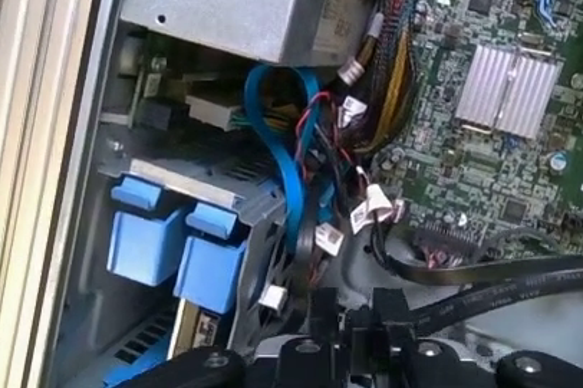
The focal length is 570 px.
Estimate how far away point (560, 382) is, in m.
0.098
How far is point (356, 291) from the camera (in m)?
0.357
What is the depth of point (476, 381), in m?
0.098
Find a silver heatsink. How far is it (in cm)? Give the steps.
Position in the image: (510, 84)
Opposite edges: (466, 78), (547, 104)
Size in the image = √((547 - 466)² + (104 - 78)²) = 85 px
Actual size ≈ 4.3 cm
Distance from the camera = focal length · actual size / size in the image = 570 · 4.3 / 85 = 28.8 cm
